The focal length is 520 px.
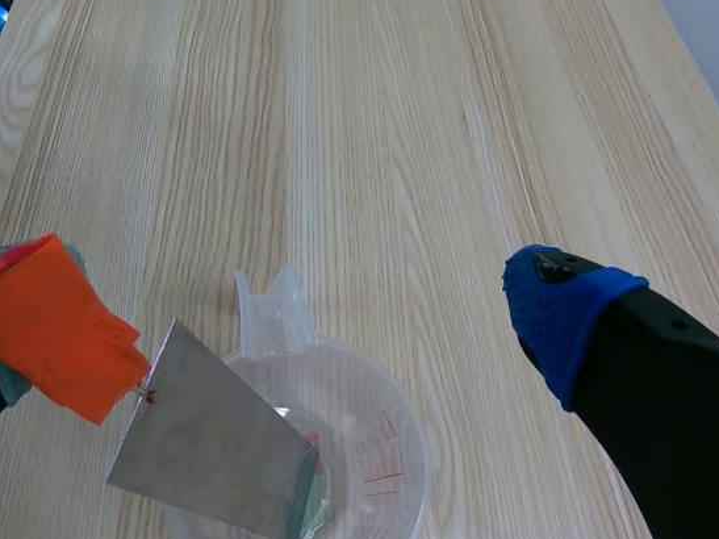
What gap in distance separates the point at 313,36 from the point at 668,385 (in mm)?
403

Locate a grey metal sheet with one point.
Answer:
(210, 443)

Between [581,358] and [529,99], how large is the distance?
1.244 ft

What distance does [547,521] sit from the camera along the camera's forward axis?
27.5cm

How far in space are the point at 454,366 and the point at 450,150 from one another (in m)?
0.16

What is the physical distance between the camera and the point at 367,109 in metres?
0.39

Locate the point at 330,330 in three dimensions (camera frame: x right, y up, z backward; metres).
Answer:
(-0.017, -0.035, -0.301)

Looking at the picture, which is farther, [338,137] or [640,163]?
[640,163]

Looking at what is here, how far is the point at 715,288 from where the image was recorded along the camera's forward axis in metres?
0.37

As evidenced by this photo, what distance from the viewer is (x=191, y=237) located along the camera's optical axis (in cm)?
31.0

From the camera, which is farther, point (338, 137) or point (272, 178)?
point (338, 137)

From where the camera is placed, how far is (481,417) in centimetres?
29.4

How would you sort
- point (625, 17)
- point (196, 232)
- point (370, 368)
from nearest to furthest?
point (370, 368), point (196, 232), point (625, 17)

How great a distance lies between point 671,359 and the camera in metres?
0.07

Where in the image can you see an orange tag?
(46, 325)

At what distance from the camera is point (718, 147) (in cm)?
44.2

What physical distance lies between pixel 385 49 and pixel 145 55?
189 millimetres

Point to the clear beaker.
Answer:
[375, 463]

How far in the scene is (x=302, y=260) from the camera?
0.32 metres

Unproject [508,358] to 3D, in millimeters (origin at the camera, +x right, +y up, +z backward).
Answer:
(89, -53, -314)
